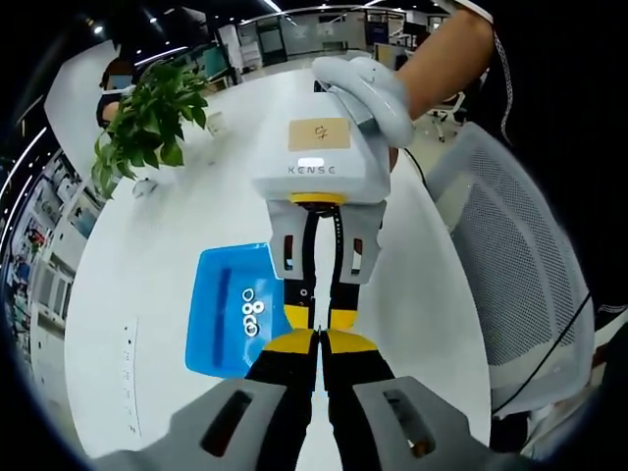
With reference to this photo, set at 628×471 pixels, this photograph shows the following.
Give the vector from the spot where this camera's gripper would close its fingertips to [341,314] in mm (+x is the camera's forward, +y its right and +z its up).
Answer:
(36, 15, -2)

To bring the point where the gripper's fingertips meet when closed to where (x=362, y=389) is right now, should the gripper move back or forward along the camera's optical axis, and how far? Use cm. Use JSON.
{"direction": "back", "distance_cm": 6.3}

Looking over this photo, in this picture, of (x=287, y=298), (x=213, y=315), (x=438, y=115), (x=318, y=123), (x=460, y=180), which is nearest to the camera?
(x=318, y=123)

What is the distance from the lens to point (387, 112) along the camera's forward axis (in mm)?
71

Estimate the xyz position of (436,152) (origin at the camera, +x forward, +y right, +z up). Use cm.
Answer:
(153.1, 105.9, 74.8)

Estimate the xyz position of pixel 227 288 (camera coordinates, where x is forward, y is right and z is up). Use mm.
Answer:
(279, -135, -79)

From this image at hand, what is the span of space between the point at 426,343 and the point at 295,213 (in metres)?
0.220

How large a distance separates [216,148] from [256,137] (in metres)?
0.137

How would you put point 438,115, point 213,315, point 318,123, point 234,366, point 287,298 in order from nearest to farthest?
point 318,123, point 287,298, point 234,366, point 213,315, point 438,115

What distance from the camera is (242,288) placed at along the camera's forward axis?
277 mm

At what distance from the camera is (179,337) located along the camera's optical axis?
0.794ft

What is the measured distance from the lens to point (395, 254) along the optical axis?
280mm

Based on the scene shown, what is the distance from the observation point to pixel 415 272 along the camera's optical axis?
0.261 m

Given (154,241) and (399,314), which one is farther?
(154,241)

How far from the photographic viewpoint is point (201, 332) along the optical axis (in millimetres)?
216

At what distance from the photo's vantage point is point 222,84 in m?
2.021

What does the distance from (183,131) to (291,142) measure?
3.341 ft

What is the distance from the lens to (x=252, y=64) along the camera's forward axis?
4.022 metres

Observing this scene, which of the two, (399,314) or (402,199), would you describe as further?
(402,199)

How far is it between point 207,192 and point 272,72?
5.067 meters

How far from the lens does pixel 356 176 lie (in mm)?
77

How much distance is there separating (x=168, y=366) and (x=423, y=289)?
401mm

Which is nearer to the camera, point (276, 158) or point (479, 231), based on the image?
point (276, 158)

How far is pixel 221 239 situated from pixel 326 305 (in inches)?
8.48

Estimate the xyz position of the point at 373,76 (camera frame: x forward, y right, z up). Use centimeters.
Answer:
(6.4, 2.3, 6.6)

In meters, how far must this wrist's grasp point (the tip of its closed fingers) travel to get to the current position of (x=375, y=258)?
0.064

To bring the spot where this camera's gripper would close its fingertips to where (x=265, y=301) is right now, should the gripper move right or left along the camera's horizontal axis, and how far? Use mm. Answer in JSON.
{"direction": "left", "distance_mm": 74}
